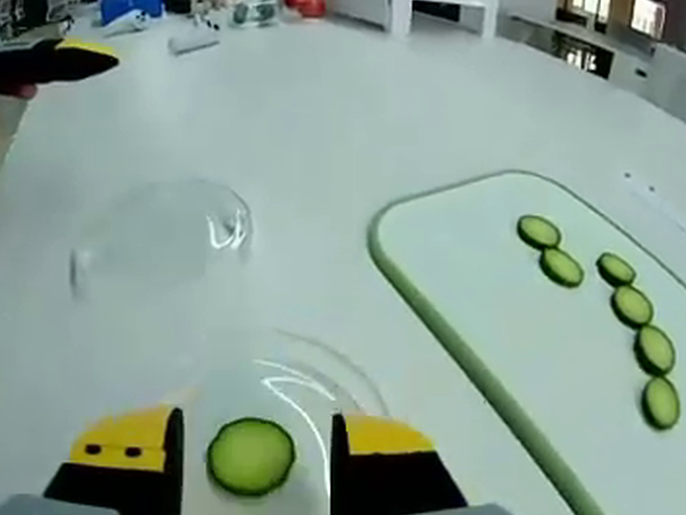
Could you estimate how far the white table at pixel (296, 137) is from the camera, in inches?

14.0 in

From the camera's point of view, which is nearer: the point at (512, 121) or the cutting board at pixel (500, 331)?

The cutting board at pixel (500, 331)

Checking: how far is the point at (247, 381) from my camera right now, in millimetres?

169 mm

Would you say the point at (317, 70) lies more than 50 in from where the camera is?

No

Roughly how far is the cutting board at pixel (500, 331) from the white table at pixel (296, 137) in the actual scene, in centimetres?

24.7 cm

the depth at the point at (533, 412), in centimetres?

16.2 cm

